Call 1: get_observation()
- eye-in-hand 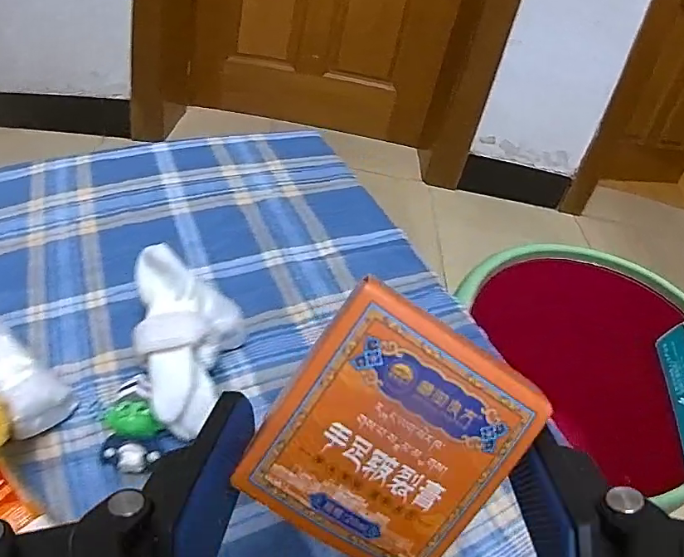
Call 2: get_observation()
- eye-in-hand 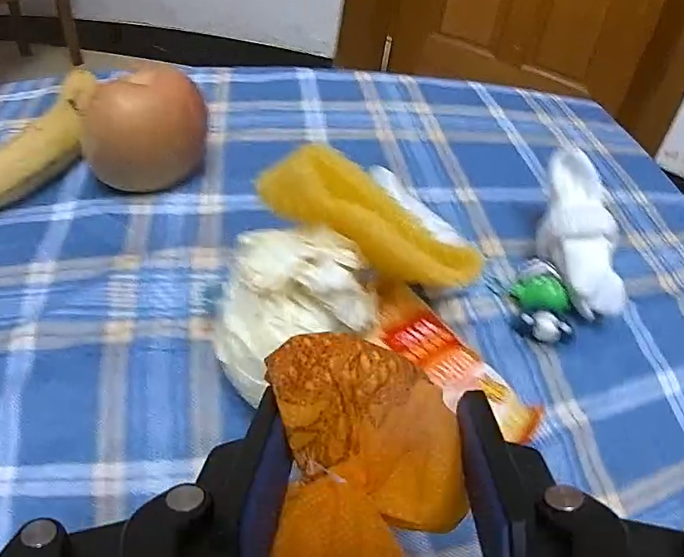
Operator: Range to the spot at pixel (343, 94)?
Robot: The depth is 370 mm.
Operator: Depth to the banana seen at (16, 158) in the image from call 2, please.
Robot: Roughly 236 mm.
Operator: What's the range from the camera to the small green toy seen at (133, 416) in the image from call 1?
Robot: It's 207 mm away.
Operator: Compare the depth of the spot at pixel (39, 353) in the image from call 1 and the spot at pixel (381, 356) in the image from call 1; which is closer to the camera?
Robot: Going with the spot at pixel (381, 356) in the image from call 1.
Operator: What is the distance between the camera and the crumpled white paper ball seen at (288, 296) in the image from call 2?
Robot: Approximately 167 mm.
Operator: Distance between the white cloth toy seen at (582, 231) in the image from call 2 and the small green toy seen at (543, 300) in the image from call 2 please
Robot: About 43 mm, straight-line.
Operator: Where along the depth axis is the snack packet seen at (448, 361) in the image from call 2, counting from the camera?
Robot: Close to 190 mm.
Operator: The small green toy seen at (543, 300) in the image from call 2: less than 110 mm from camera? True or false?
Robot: false
